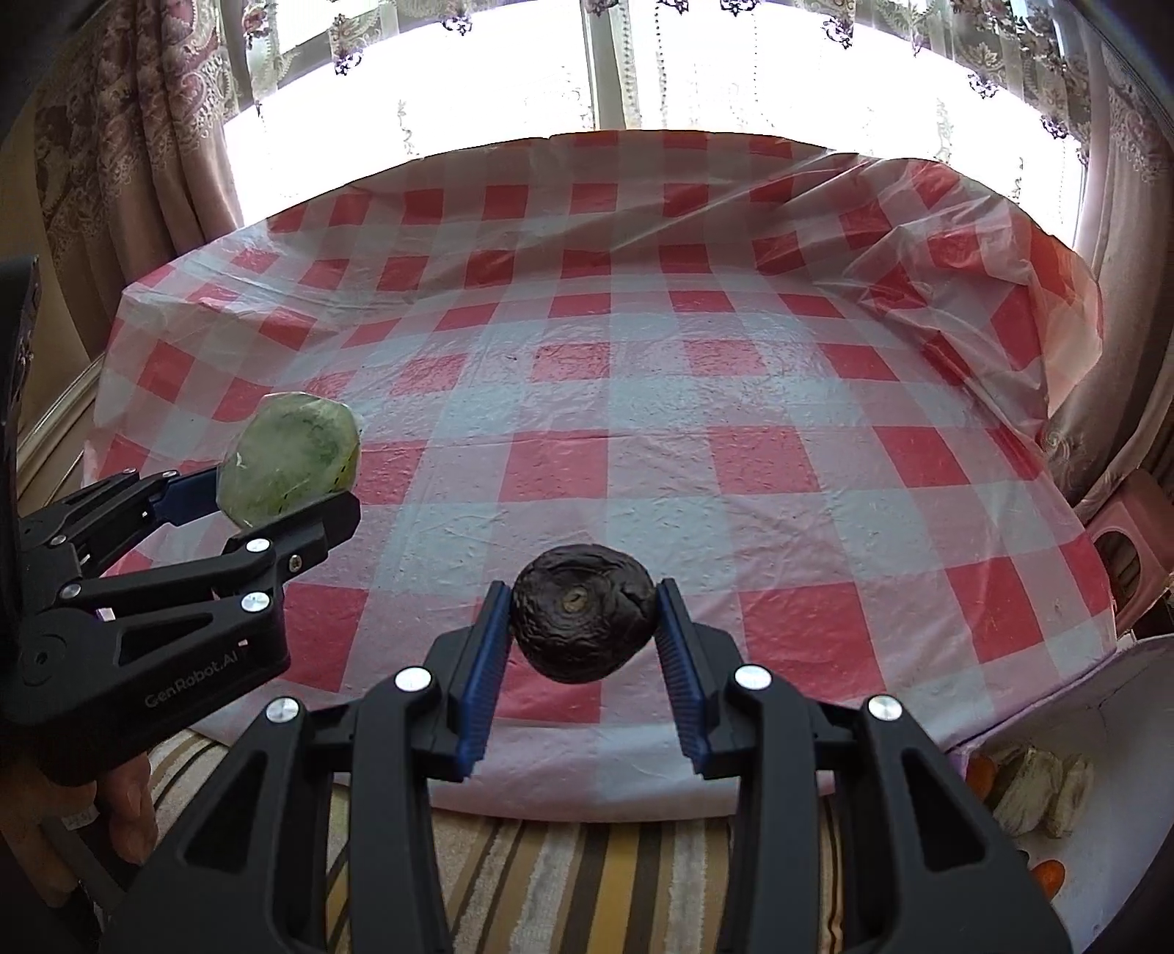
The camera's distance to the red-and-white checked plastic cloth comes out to 12 inches.
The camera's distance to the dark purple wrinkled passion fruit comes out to 4 inches.
